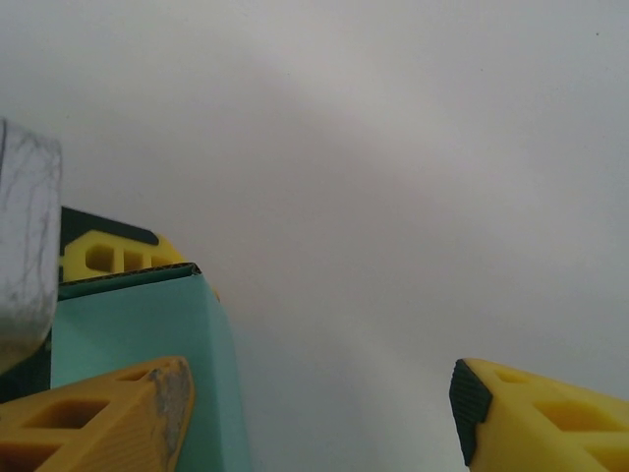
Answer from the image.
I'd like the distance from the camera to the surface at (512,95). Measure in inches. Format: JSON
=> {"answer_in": 9.5}
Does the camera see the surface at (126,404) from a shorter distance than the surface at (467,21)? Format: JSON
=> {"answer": true}
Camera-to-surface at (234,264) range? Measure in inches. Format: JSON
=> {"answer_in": 8.3}
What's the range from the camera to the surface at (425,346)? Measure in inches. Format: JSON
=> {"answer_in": 7.7}
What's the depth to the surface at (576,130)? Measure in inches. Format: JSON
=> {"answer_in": 9.2}
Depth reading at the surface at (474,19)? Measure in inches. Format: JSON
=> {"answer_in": 10.4}
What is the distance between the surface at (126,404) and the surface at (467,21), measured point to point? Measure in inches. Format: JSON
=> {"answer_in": 11.7}
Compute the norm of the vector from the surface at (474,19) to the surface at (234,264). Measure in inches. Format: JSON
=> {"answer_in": 9.2}
